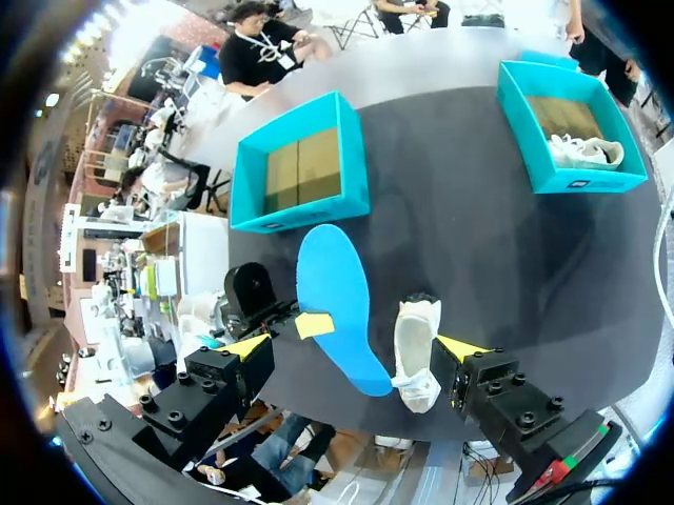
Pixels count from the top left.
The estimated depth of pixel (484, 203) from the camera is 42.1 cm.
Pixel (363, 375) lies at roughly 26.7 cm from the camera.
For pixel (350, 177) versus pixel (500, 359), the deeper object is pixel (350, 177).
The straight-line distance between pixel (244, 246) and pixel (500, 359) is 81.1 cm.
The camera is separated from pixel (473, 238) by 43.4 cm.
